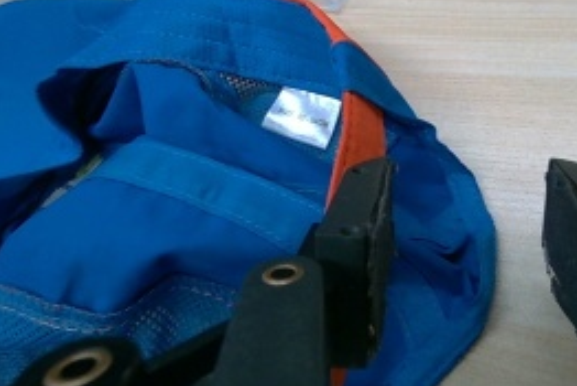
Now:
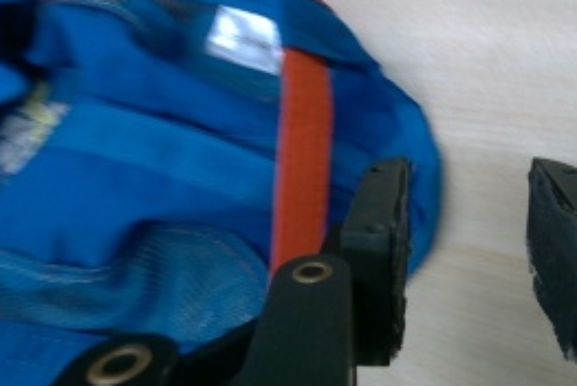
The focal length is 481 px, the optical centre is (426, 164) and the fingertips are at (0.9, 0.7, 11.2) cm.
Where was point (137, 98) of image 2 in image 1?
[193, 142]
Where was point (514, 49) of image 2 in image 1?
[570, 125]
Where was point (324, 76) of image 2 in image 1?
[380, 126]
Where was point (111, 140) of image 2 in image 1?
[156, 172]
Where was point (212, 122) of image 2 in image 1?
[264, 168]
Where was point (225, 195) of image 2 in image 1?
[263, 234]
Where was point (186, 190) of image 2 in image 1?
[221, 227]
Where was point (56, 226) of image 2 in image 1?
[73, 259]
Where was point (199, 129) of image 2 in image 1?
[249, 172]
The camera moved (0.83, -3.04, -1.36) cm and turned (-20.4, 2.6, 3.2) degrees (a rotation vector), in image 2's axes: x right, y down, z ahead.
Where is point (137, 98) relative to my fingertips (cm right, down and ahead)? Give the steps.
Match in image 1: (193, 142)
Lens distortion: small
With the camera's turn undone = (193, 142) rotated by (20.4, -2.6, -3.2) degrees = (139, -27)
Parallax in y = -27 − 98 = -125 px
Pixels from centre = -27 − 164 = -191 px
Depth = (focal length × move down − pixels from centre × move ahead) ÷ parallax = (481 × (-3.04) − (-191) × (-1.36)) ÷ (-125) = (-1462.24 − 259.76) ÷ (-125) = -1722 ÷ (-125) = 13.8 cm
Right of the camera = (x − centre x) × depth ÷ focal length = (137 − 426) × 13.8 ÷ 481 = -8.3 cm
Down from the camera = (y − centre y) × depth ÷ focal length = (98 − 164) × 13.8 ÷ 481 = -1.9 cm
Offset = (right, down, depth) − fingertips = (-8.3, -1.9, 13.8) − (0.9, 0.7, 11.2) = (-9.2, -2.6, 2.6) cm
Between the fingers? no
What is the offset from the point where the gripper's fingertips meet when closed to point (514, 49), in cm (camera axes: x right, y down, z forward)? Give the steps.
Match in image 1: (570, 125)
Lens distortion: small
With the camera's turn undone = (570, 125) rotated by (20.4, -2.6, -3.2) degrees = (552, -67)
Parallax in y = -67 − 49 = -116 px
Pixels from centre = -67 − 164 = -231 px
Depth = (focal length × move down − pixels from centre × move ahead) ÷ parallax = (481 × (-3.04) − (-231) × (-1.36)) ÷ (-116) = (-1462.24 − 314.16) ÷ (-116) = -1776.4 ÷ (-116) = 15.3 cm
Right of the camera = (x − centre x) × depth ÷ focal length = (514 − 426) × 15.3 ÷ 481 = 2.8 cm
Down from the camera = (y − centre y) × depth ÷ focal length = (49 − 164) × 15.3 ÷ 481 = -3.7 cm
Offset = (right, down, depth) − fingertips = (2.8, -3.7, 15.3) − (0.9, 0.7, 11.2) = (1.9, -4.4, 4.1) cm
Between the fingers? no
